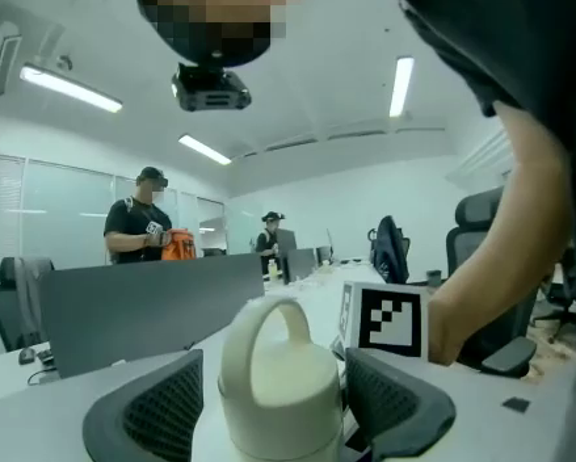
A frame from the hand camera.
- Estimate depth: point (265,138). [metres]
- 3.96m
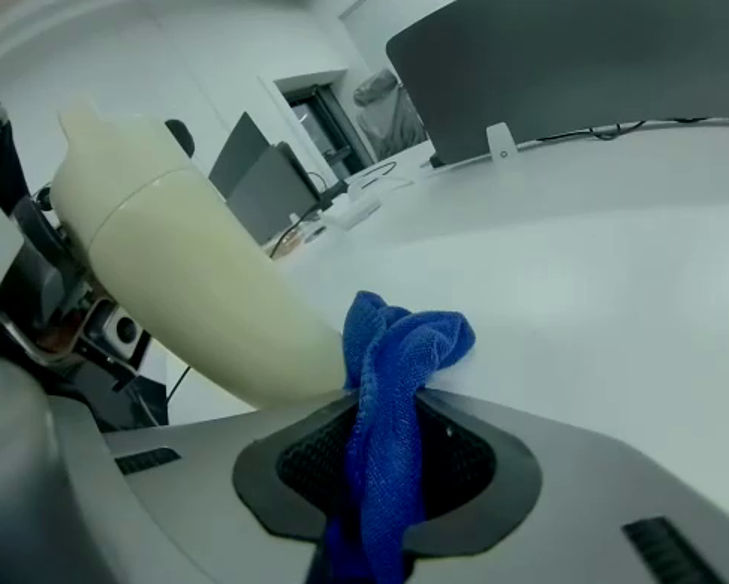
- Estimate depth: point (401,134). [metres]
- 1.17m
